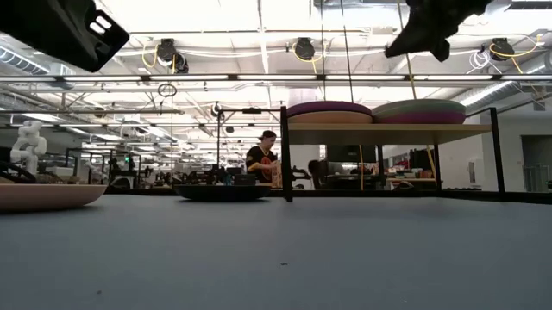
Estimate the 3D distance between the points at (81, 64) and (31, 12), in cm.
10.0
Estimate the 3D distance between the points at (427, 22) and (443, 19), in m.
0.023
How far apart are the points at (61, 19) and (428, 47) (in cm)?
48.0
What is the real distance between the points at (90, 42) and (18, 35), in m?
0.097
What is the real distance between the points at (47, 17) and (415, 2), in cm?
52.1
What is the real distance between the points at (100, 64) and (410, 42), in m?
0.425
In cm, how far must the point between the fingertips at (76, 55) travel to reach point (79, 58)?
0.2
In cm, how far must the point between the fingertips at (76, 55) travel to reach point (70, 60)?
0.5
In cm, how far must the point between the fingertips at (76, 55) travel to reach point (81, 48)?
0.6
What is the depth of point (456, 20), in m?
0.420
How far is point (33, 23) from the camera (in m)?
0.177
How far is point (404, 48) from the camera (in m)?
0.452
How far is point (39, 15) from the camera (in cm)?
17.6
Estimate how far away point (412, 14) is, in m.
0.438
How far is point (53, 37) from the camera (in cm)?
17.8
